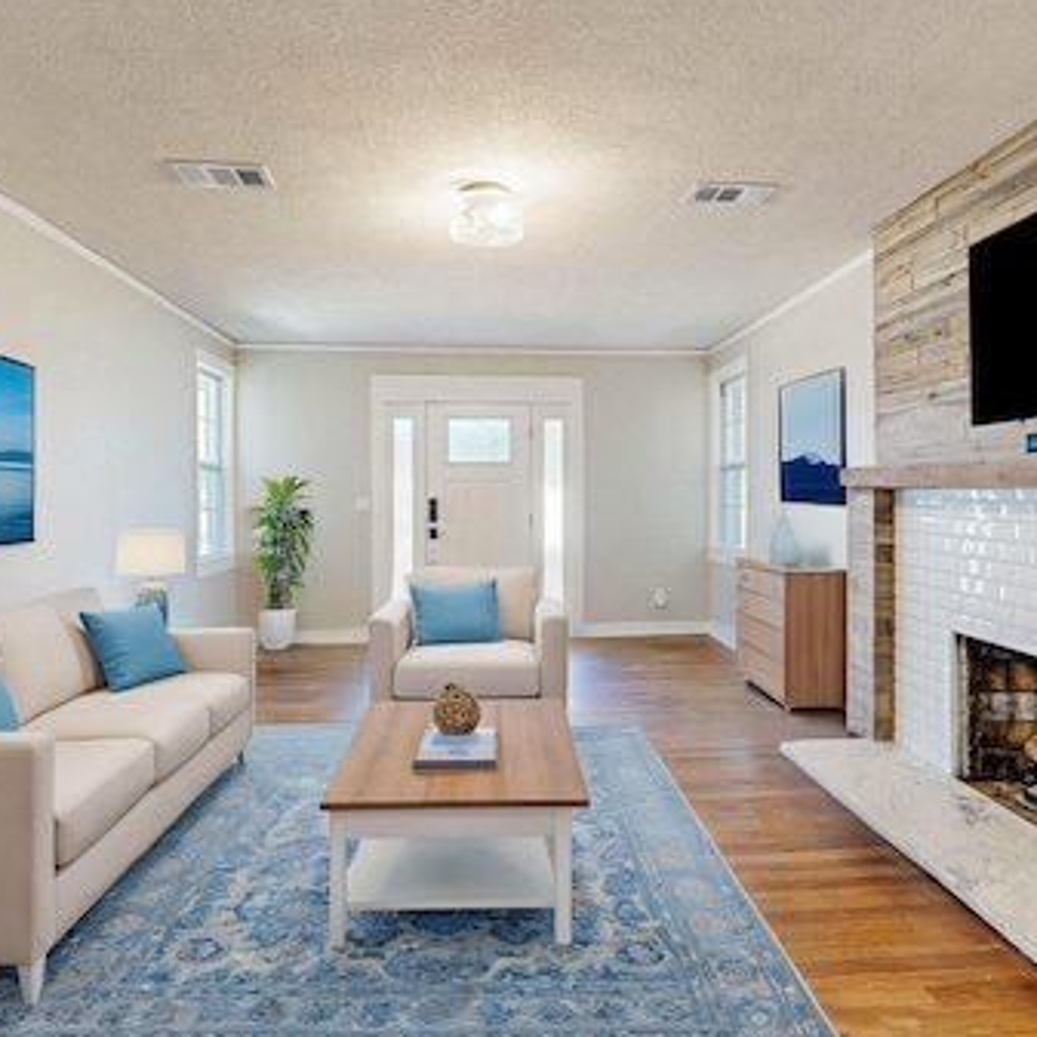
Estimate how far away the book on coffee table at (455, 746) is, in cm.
261.1
